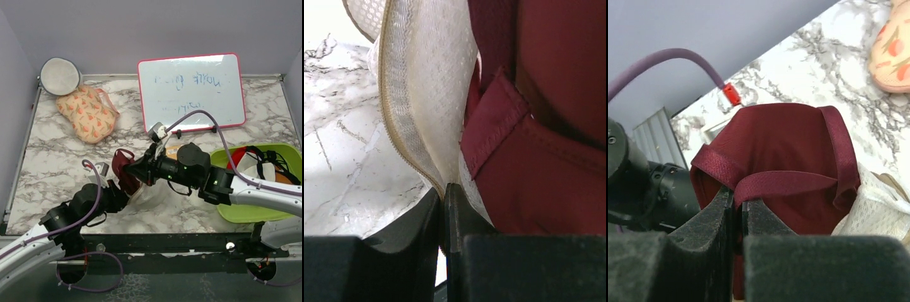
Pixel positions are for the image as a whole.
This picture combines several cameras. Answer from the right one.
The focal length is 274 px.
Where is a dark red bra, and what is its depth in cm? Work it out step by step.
Pixel: (779, 141)
Edges: (692, 160), (858, 173)
Size in pixels = √((858 - 692)² + (173 - 160)²) = 167 px
Real size ≈ 9.2 cm
Depth = focal length × real size / size in pixels = 274 × 9.2 / 167 = 15.1 cm
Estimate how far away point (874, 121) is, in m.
0.420
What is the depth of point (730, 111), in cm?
55.6
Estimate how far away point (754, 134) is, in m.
0.146
